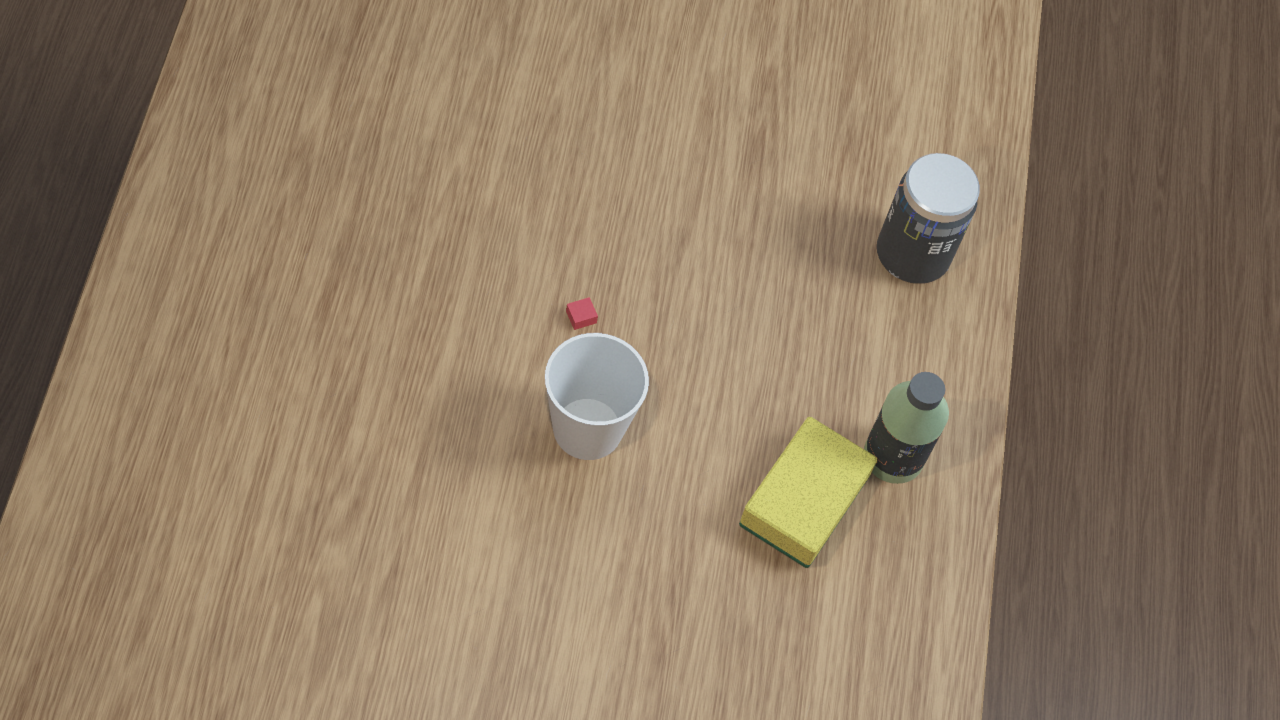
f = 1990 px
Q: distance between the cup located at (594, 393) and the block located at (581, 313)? 0.08 m
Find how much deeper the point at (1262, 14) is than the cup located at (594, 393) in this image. 1.53 m
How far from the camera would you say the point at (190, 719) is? 1.60 m
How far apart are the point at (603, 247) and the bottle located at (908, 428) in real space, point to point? 0.35 m
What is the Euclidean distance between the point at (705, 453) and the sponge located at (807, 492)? 0.10 m
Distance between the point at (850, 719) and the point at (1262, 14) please 2.04 m
